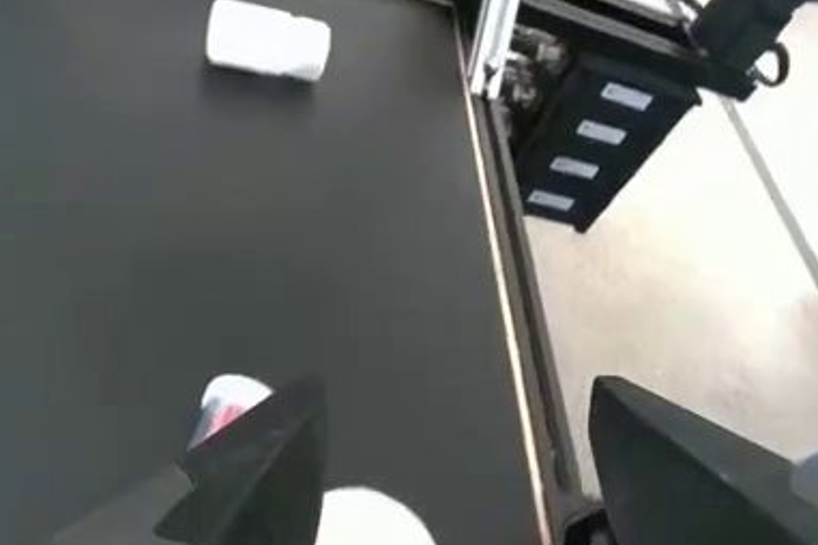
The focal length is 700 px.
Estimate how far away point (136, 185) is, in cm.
30.9
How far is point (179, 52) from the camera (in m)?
0.374
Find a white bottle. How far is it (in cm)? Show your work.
Location: (267, 41)
Edges: (209, 29), (327, 52)
Apparent size = √((327 - 209)² + (52 - 29)²) = 120 px
Real size ≈ 6.4 cm
Depth = focal length · real size / apparent size = 700 · 6.4 / 120 = 37.3 cm
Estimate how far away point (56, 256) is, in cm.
27.3
